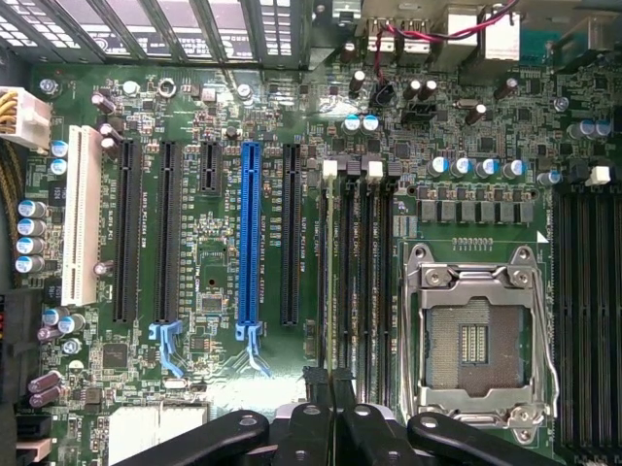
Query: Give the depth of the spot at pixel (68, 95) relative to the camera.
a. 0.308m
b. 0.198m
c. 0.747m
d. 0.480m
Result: b.
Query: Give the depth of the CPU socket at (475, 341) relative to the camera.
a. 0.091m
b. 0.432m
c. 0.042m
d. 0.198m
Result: d.
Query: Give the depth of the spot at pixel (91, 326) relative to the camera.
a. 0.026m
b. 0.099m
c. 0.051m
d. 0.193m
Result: d.
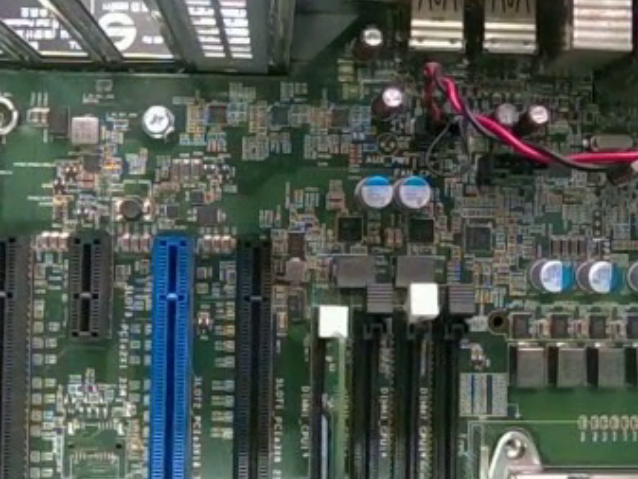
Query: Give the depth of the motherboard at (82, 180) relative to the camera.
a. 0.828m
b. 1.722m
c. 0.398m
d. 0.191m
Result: d.
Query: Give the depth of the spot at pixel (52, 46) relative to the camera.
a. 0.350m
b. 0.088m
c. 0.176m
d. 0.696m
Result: c.
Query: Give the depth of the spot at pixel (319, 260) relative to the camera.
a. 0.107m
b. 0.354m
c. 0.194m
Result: c.
